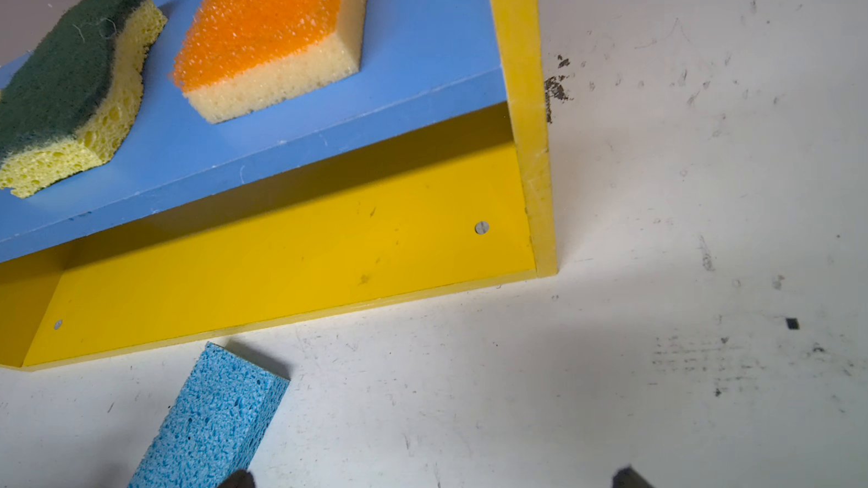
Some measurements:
### Sweeping the grainy green sponge at (63, 117) closer to the orange rectangular foam sponge at (272, 41): fingers go on which side of the grainy green sponge at (63, 117), right or left, in the camera view?
left

### If every pixel's y were replaced by height minus y, which side would the light blue foam sponge at (206, 442) land on, left or right?
left

### Shifting my gaze from the grainy green sponge at (63, 117) to the orange rectangular foam sponge at (272, 41) in this shot, do my eyes move left or right?
right

### In OpenGL-style texture coordinates with v = 0 at the bottom of the image, which has the smaller v, the light blue foam sponge at (206, 442) or the orange rectangular foam sponge at (272, 41)?
the light blue foam sponge

### Which has less clearance from the photo's bottom edge, the light blue foam sponge at (206, 442) or the orange rectangular foam sponge at (272, 41)?
the light blue foam sponge

### Would lifting the light blue foam sponge at (206, 442) straight up in the picture leave it on the left side of the image?
yes

